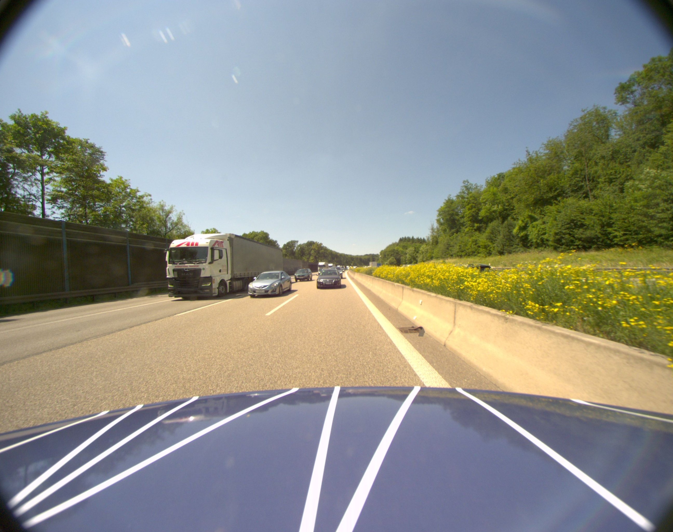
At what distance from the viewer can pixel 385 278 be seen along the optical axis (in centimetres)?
1089

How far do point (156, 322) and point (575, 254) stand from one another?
39.0 meters

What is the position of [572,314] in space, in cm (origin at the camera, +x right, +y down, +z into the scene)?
(257, 50, 258)

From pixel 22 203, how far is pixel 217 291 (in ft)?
41.3

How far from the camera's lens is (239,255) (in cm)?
1660

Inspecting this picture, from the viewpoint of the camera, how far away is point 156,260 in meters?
20.3

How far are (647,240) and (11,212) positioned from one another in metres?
48.6

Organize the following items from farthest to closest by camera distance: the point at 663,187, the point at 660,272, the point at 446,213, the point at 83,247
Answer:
1. the point at 446,213
2. the point at 663,187
3. the point at 660,272
4. the point at 83,247

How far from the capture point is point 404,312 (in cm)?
711

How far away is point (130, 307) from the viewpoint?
11.9 metres

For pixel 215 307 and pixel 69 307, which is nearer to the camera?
pixel 215 307

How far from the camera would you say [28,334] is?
7068mm

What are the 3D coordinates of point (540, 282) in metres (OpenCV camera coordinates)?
(2.85, 0.20, 3.31)

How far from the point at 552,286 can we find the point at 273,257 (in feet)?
78.1

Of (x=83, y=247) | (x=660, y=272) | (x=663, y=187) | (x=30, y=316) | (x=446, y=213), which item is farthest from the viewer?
(x=446, y=213)

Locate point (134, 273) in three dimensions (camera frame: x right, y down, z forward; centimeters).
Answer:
(-1545, 34, 1792)

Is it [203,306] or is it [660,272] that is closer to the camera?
[203,306]

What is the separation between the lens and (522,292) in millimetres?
3175

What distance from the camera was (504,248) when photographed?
4117 cm

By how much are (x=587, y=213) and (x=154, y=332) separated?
4133cm

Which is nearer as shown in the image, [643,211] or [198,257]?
[198,257]

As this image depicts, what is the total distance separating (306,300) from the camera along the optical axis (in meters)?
11.9

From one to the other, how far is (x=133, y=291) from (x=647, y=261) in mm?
40374
